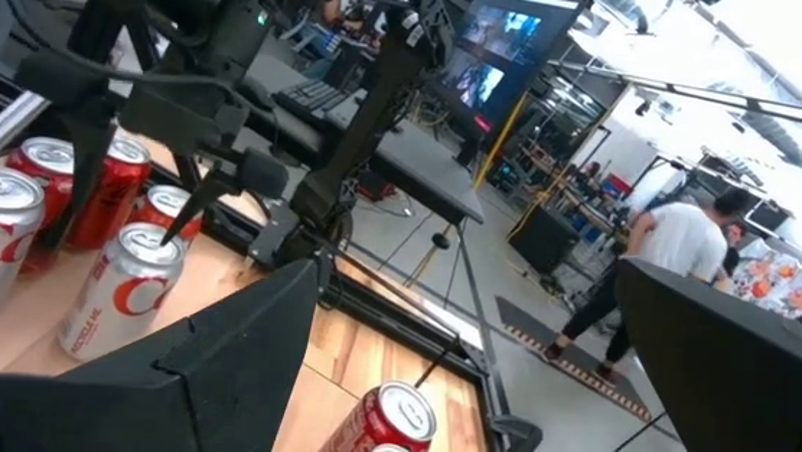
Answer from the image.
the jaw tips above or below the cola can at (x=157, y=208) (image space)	below
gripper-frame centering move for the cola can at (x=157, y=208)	left 27.5 cm / down 11.5 cm
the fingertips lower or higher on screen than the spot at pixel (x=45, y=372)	higher
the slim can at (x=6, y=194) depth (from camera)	35.4 cm
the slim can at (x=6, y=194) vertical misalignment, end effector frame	down 6.8 cm
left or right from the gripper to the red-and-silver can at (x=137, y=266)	left
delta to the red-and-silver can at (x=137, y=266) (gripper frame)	left 25.2 cm / down 13.5 cm / forward 24.2 cm
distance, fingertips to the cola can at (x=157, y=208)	43.9 cm
